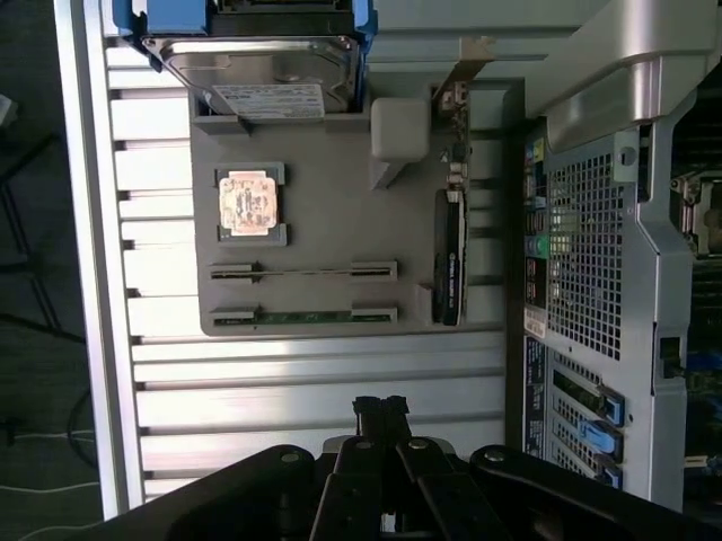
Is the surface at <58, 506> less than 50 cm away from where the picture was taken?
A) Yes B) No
B) No
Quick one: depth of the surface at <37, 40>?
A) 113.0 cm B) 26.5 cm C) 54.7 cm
A) 113.0 cm
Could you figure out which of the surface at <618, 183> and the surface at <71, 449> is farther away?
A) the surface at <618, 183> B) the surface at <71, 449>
B) the surface at <71, 449>
